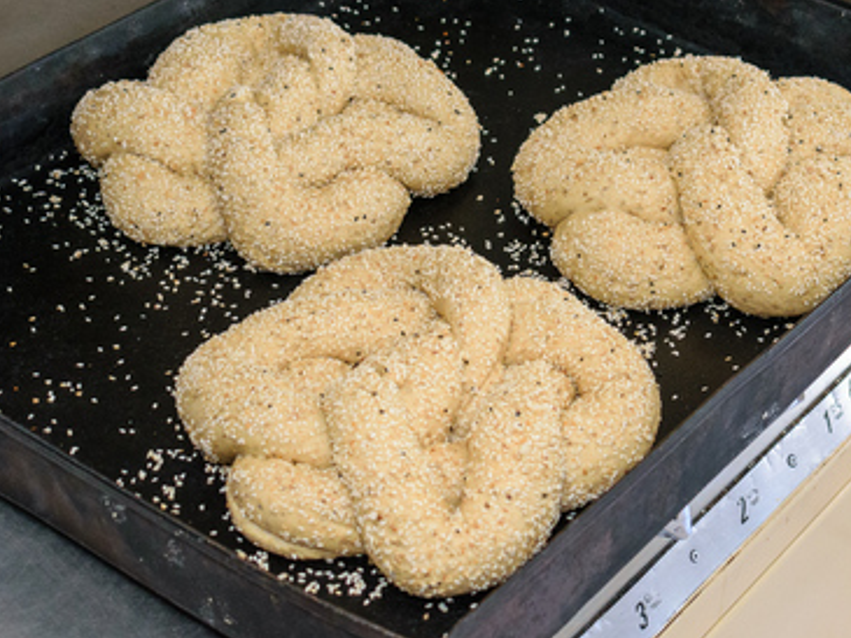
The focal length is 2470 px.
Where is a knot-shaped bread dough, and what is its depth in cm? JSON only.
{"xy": [418, 415], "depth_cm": 108.3}
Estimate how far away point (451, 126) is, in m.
1.241
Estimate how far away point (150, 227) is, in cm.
119.7
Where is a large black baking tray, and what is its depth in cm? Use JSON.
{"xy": [103, 320], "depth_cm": 116.5}
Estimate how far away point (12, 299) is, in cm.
117.2
